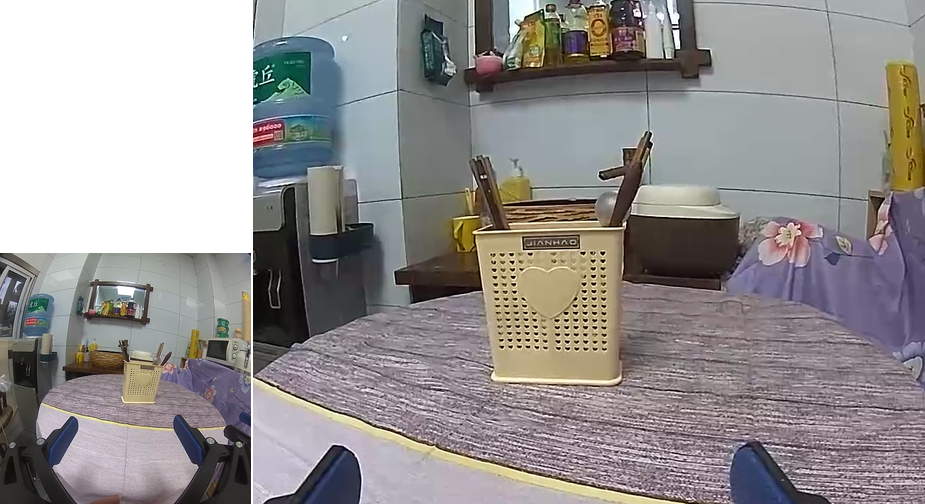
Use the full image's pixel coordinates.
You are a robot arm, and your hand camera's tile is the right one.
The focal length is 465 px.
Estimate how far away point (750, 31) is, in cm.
110.1
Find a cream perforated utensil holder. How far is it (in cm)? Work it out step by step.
Pixel: (552, 304)
Edges: (484, 300), (619, 304)
Apparent span = sqrt((619 - 484)**2 + (304 - 300)**2) = 135 px
Physical span ~ 13.1 cm
Distance = focal length * physical span / apparent span = 465 * 13.1 / 135 = 45.1 cm
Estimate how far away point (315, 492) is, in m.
0.09
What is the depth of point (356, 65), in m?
1.10
